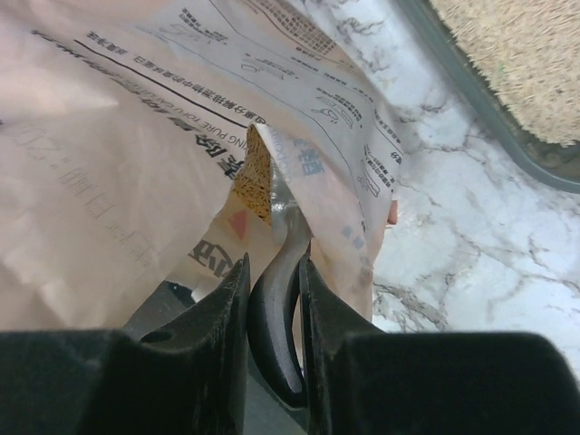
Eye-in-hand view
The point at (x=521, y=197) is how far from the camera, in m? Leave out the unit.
0.278

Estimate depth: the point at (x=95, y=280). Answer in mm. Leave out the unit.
98

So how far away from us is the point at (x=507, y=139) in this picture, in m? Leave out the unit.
0.212

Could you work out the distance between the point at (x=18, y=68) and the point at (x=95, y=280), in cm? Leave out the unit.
8.7

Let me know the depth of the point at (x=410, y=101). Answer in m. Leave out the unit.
0.280

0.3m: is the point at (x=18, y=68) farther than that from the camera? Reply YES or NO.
NO

